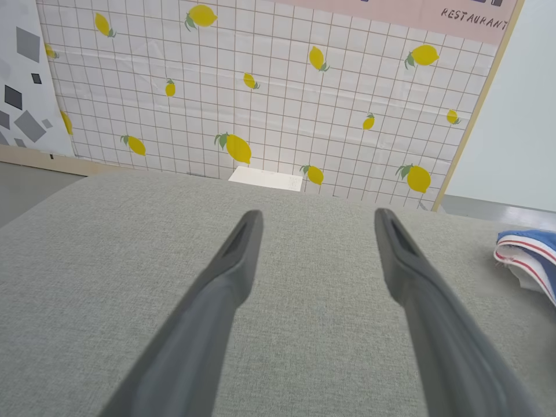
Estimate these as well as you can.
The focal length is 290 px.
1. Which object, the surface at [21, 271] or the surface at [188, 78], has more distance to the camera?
the surface at [188, 78]
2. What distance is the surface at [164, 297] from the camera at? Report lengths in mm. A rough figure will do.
238mm
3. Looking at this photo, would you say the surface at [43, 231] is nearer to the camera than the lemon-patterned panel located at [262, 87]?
yes
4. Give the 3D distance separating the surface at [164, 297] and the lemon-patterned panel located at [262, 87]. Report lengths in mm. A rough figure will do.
702mm
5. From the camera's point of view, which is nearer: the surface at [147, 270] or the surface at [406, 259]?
the surface at [406, 259]
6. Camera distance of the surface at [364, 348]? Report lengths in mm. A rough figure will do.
206mm
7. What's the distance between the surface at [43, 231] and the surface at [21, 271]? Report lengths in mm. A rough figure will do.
60mm
